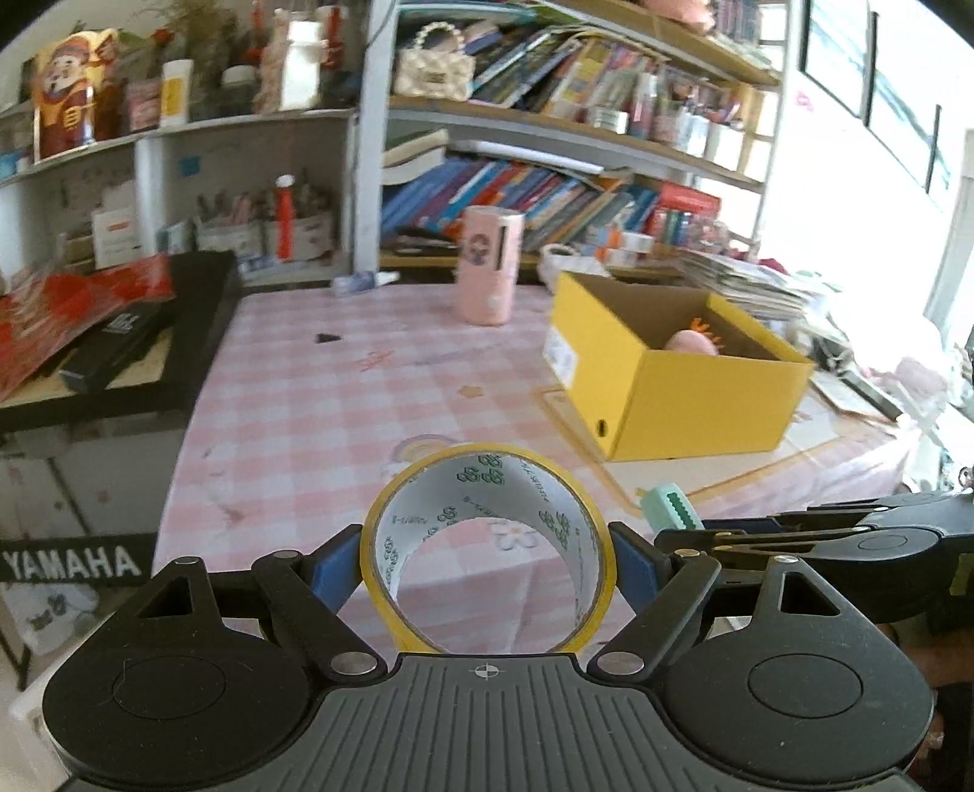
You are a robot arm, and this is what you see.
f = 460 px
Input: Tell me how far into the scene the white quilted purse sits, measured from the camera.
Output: 57.2 cm
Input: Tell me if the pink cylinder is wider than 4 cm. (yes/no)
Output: yes
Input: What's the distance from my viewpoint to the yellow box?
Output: 37.7 cm
